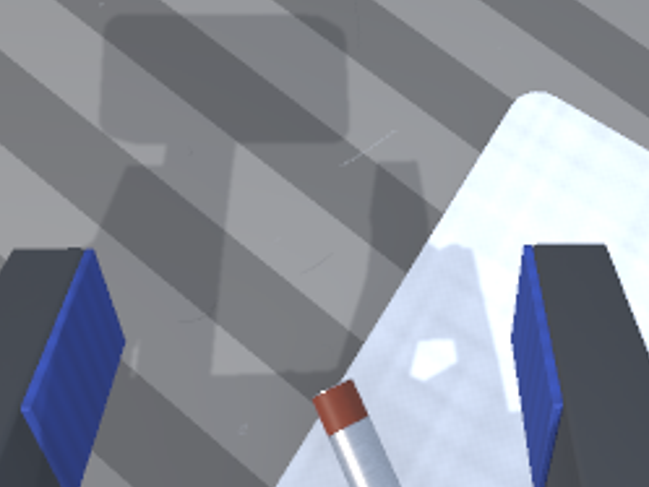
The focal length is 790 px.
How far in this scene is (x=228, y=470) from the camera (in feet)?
0.63

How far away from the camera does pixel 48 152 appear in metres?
0.21

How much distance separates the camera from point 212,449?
0.19 metres

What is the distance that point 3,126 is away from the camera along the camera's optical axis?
0.21 metres

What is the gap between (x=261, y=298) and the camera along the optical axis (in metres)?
0.20

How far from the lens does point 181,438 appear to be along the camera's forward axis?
19.5 cm

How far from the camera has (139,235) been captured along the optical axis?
20.6 centimetres

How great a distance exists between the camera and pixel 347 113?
214 millimetres

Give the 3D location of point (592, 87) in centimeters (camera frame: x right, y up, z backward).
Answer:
(7.6, 4.4, -21.6)

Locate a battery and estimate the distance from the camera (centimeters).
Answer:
(374,485), 18.1 centimeters
